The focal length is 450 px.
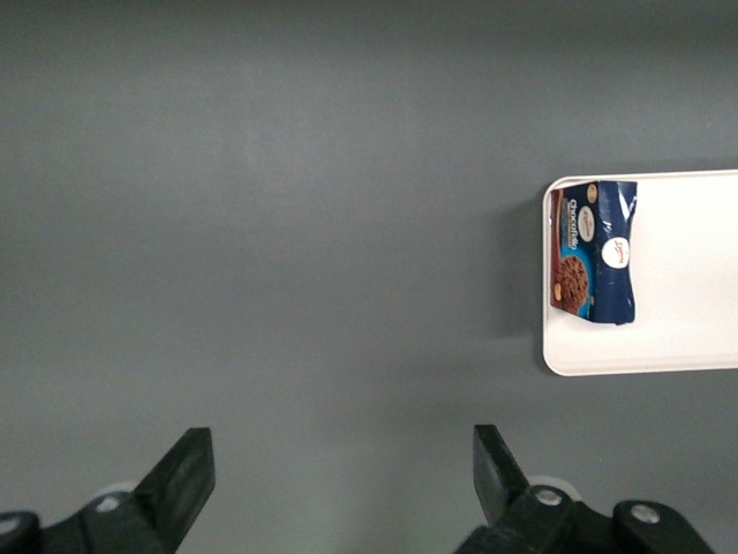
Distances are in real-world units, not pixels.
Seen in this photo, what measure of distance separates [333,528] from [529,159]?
550 mm

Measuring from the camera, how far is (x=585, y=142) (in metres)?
0.53

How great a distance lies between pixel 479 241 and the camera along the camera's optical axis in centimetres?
55.2

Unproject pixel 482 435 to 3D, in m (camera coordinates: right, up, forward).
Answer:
(0.034, -0.047, 0.139)

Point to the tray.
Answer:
[680, 335]

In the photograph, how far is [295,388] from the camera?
1.904 feet

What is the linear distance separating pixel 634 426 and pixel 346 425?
0.38 metres

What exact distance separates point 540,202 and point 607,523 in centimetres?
49.4

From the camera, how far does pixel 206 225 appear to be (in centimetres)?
54.3

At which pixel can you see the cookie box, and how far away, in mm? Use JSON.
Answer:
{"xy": [595, 251], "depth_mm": 458}

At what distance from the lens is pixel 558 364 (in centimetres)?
57.6

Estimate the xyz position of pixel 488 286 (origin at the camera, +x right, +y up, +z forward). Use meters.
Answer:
(0.146, -0.005, 0.562)

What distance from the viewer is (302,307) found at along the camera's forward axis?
56.2cm

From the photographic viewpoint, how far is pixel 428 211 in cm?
54.4

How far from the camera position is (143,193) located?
0.54 meters

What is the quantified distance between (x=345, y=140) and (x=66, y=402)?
19.32 inches
